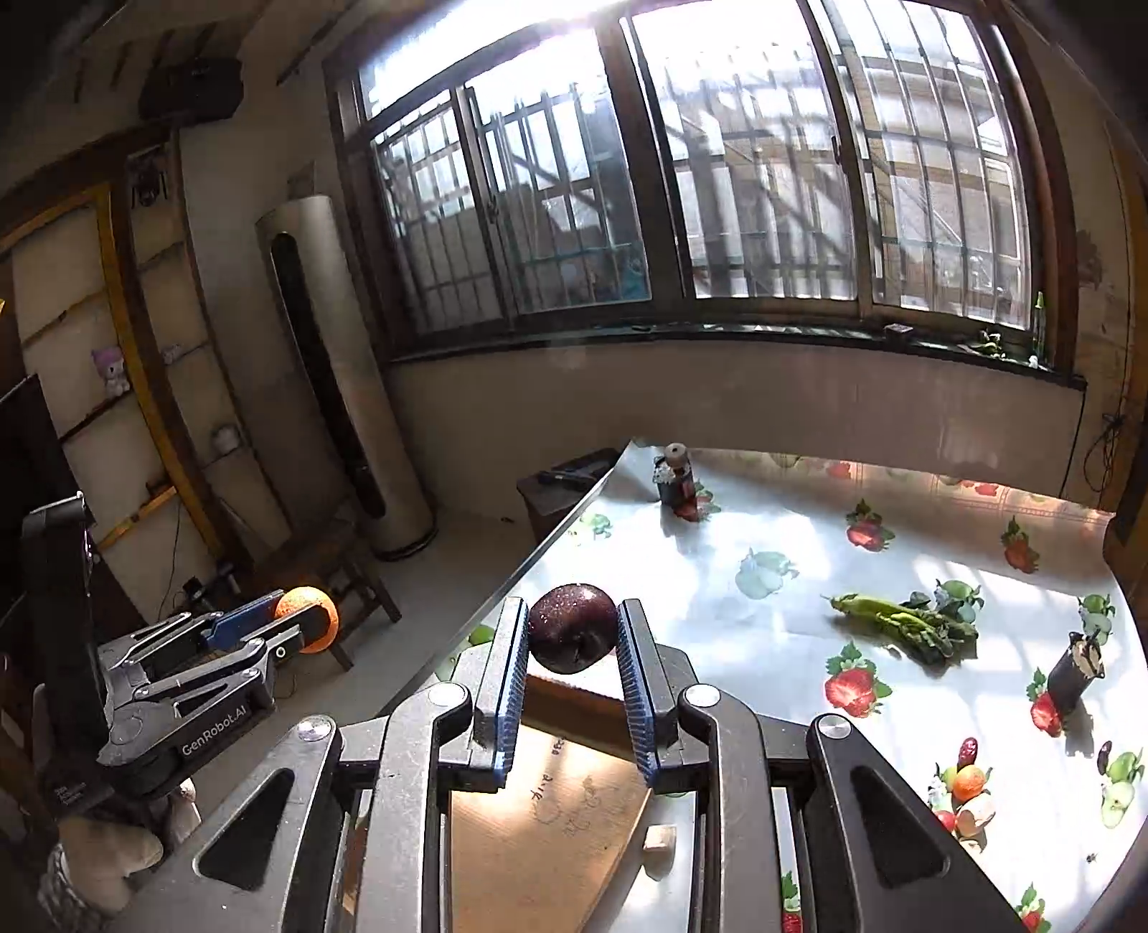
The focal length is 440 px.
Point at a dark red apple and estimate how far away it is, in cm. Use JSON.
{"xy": [572, 626], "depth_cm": 11.0}
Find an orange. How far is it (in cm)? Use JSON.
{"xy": [308, 598], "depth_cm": 19.9}
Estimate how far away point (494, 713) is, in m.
0.075
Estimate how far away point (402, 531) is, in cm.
200.6
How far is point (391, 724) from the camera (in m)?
0.068
